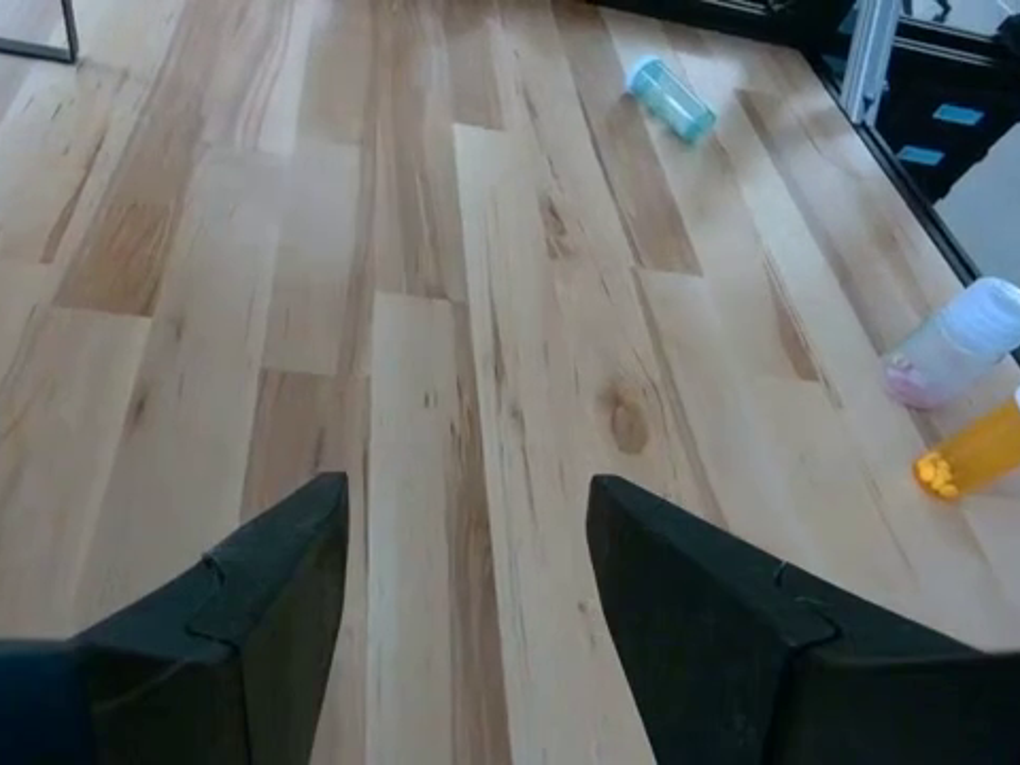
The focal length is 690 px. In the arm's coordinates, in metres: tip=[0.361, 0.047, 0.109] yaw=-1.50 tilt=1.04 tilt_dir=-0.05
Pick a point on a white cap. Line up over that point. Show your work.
White cap: at (993, 317)
Where the gripper would land: (372, 710)
Error right in the image ≈ 0.259 m
Error up in the image ≈ 0.155 m
Image right, in the arm's axes = (cos(yaw), sin(yaw)) = (cos(-1.50), sin(-1.50)) = (0.071, -0.997)
Image up, in the arm's axes = (-sin(yaw), cos(yaw)) = (0.997, 0.071)
Move = error right × image right + error up × image up = 0.259 × (0.071, -0.997) + 0.155 × (0.997, 0.071) = (0.173, -0.247) m
Target = tip + move = (0.361, 0.047) + (0.173, -0.247) = (0.534, -0.200) m
Length of the move = √(0.173² + (-0.247)²) = 0.302 m
Already lined up (within 0.02 m)? 0.302 ≥ 0.02, so no
